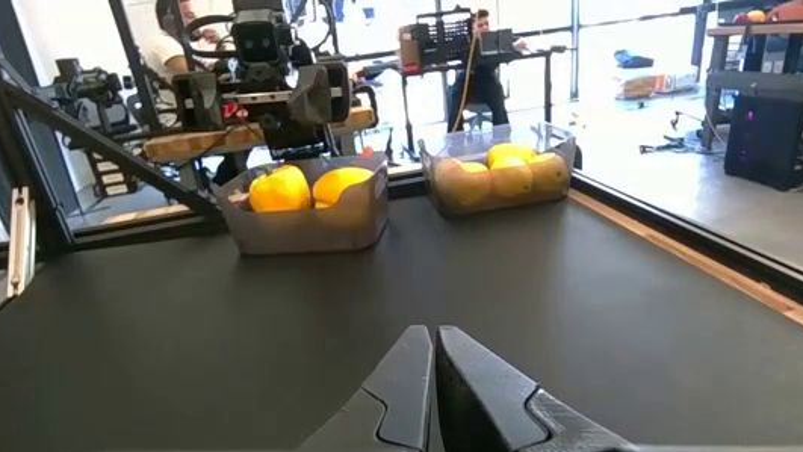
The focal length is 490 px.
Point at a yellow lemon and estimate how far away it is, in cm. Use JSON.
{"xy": [279, 189], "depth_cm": 61.8}
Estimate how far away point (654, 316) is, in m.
0.404
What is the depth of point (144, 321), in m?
0.495
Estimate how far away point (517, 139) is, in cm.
76.6
